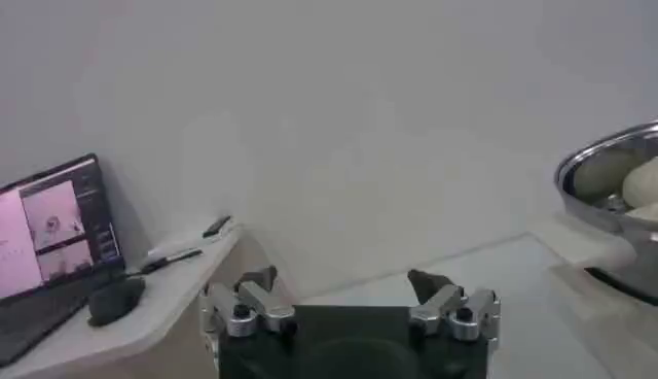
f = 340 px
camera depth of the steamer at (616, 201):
406 mm
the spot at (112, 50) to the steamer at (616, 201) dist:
872 mm
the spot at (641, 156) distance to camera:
397 mm
